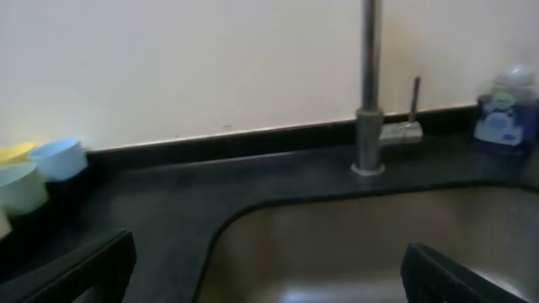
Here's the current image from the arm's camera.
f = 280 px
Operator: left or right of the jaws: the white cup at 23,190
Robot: Left.
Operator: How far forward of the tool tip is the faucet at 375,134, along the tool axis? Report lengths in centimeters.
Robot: Roughly 29.4 cm.
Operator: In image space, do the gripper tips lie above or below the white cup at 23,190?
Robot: Below.
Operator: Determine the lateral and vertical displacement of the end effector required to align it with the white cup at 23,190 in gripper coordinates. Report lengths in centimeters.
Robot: 34.6 cm to the left / 15.2 cm down.
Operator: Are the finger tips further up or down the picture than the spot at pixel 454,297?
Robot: Up.
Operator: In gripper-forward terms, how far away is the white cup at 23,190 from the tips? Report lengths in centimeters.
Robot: Roughly 23.2 cm.
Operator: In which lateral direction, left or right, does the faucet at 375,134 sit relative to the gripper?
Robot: Right.
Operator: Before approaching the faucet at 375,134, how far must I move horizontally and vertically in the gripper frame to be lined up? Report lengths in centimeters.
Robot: 14.9 cm to the right / 9.0 cm down.
